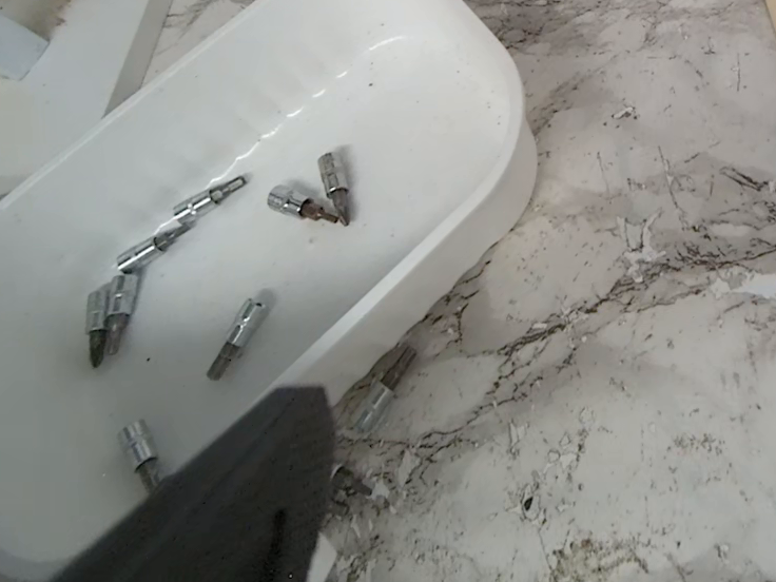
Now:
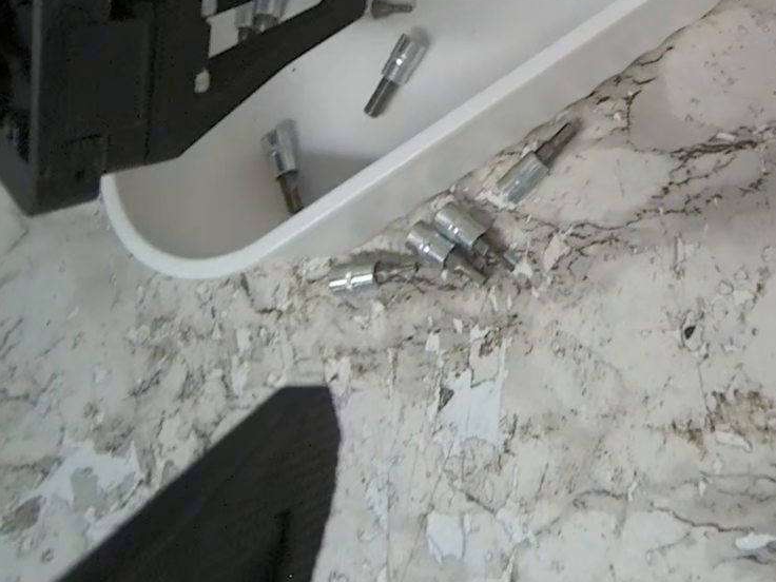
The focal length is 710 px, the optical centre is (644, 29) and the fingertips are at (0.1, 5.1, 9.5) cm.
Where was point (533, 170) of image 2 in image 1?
[382, 397]
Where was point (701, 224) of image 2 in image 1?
[528, 405]
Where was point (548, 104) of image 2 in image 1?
[393, 329]
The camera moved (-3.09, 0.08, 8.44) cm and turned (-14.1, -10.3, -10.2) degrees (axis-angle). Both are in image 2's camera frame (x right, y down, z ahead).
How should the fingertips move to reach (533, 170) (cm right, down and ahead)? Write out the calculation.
In image 1: (382, 397)
Lens distortion: small
Corrected for the turn = (382, 397) rotated by (14.1, 10.3, 10.2) degrees = (496, 151)
Parallax in x = 496 - 533 = -37 px
Pixels from centre = 496 - 644 = -148 px
Depth = (focal length * move right - pixels from centre * move ahead) / parallax = (710 * (-3.09) - (-148) * 8.44) / (-37) = (-2193.9 - (-1249.12)) / (-37) = -944.78 / (-37) = 25.5 cm
Right of the camera ~ -4.0 cm
Down from the camera ~ 4.7 cm
From the fingertips = (right, down, depth) - fingertips = (-4.0, 4.7, 25.5) - (0.1, 5.1, 9.5) = (-4.1, -0.4, 16.0) cm
If I closed now, would that point be between the fingertips? no
